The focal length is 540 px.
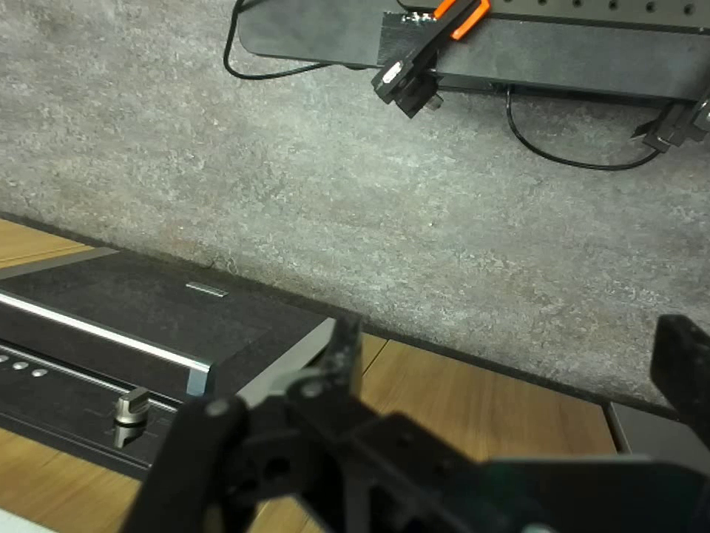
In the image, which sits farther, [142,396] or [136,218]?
[136,218]

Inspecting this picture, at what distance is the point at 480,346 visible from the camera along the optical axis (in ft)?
4.038

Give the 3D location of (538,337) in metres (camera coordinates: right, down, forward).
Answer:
(0.412, 0.160, 1.187)

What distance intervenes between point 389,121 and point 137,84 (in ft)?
2.055

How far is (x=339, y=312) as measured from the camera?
4.309 ft

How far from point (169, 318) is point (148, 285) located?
168 mm

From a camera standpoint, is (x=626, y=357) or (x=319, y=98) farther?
(x=319, y=98)

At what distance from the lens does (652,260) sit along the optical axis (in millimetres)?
1090

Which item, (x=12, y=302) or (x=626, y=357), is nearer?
(x=12, y=302)

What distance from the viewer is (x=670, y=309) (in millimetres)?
1093

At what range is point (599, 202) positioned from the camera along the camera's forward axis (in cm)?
110.6

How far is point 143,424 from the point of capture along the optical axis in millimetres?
672

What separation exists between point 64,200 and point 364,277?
2.687 ft

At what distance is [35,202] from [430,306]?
107.5 cm

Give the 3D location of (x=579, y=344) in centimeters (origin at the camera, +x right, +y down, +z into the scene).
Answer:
(49.6, 17.3, 116.2)

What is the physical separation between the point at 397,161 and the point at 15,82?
1006 millimetres

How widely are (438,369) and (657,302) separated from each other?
0.491m

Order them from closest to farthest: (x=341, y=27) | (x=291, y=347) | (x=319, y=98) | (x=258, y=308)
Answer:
(x=341, y=27) → (x=291, y=347) → (x=258, y=308) → (x=319, y=98)

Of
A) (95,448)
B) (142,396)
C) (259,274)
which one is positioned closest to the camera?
(95,448)

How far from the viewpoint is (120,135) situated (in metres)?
1.391

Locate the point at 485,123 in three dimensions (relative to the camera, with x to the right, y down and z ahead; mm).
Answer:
(281, -308, 1147)

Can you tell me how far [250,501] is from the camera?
116 millimetres

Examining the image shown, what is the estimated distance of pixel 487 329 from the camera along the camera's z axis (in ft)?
4.002
